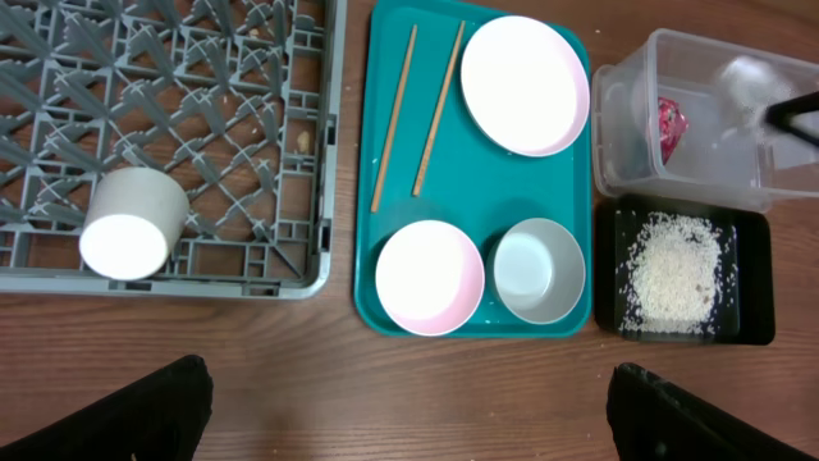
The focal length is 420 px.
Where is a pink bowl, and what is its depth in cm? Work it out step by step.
Pixel: (430, 263)
Edges: (390, 239), (469, 318)
Span in pixels = sqrt((469 - 390)**2 + (318 - 239)**2) = 112 px
Physical span ~ 12.0 cm
Depth = focal length * physical span / span in pixels = 420 * 12.0 / 112 = 45.0 cm
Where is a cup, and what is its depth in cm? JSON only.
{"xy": [137, 210], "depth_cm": 31.5}
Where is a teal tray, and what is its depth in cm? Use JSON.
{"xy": [493, 187], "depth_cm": 52.1}
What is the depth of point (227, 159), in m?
0.44
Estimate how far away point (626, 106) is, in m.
0.52
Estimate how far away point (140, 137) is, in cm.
40.0
